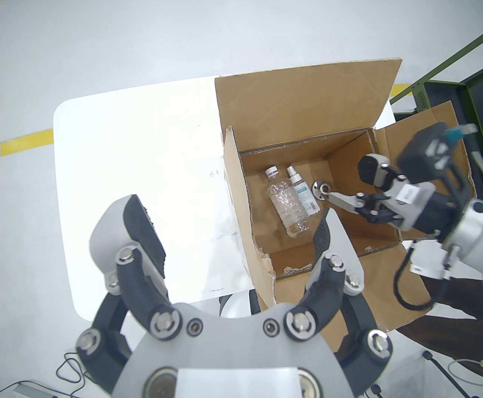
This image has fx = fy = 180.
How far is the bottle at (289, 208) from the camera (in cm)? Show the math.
Real size: about 18.2 cm
Edges: (269, 168), (302, 233)
Size in pixels = sqrt((302 - 269)^2 + (233 - 168)^2) = 73 px
Distance from the camera = focal length * real size / size in pixels = 180 * 18.2 / 73 = 44.9 cm
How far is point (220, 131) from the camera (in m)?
0.492
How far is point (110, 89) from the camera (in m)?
1.086
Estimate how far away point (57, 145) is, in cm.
45.6
